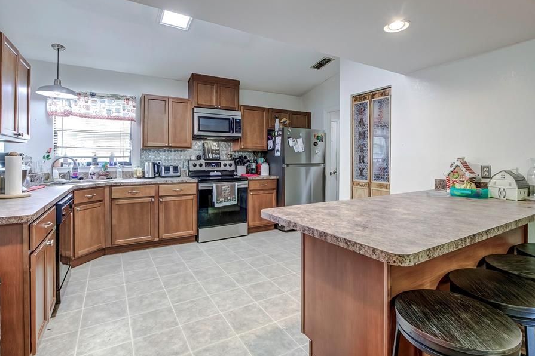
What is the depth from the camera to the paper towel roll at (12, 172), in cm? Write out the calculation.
Edge pixels: (13, 154), (13, 196)
Actual size parallel to the image plane: about 29.9 cm
Size in the image = 196 - 154 = 42 px
Focal length: about 260 px
Depth = focal length * actual size / size in the image = 260 * 29.9 / 42 = 185.1 cm
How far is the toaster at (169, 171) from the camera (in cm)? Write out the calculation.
Edge pixels: (159, 171), (180, 171)
Actual size parallel to the image plane: about 31.3 cm
Size in the image = 180 - 159 = 21 px
Depth = focal length * actual size / size in the image = 260 * 31.3 / 21 = 387.5 cm
